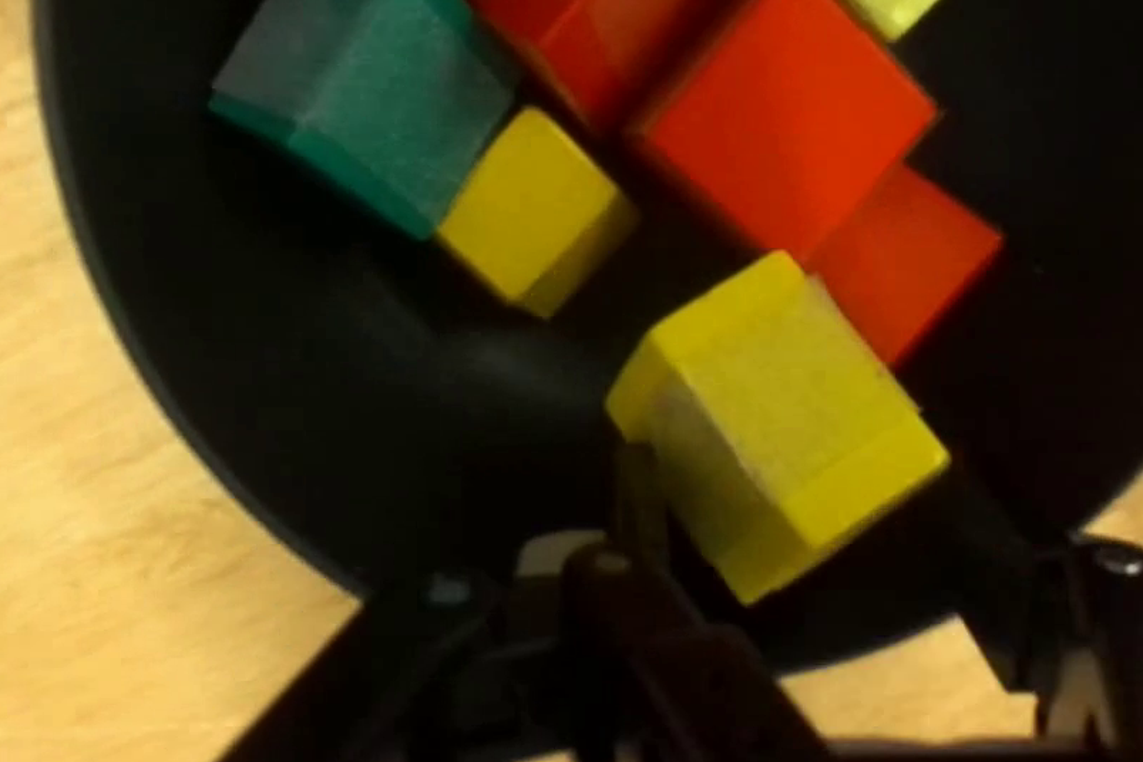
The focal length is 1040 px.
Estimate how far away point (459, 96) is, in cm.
16.5
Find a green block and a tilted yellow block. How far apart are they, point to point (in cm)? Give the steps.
Green block: at (367, 79), depth: about 15.4 cm
Tilted yellow block: at (793, 406), depth: about 14.5 cm
Offset in the image plane: about 7.8 cm
Depth offset = 15.4 - 14.5 = 0.9 cm
Straight-line distance = sqrt(offset in the image plane^2 + depth offset^2) = sqrt(7.8^2 + 0.9^2) = 7.9 cm
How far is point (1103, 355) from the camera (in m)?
0.162
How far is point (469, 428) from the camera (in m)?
0.185
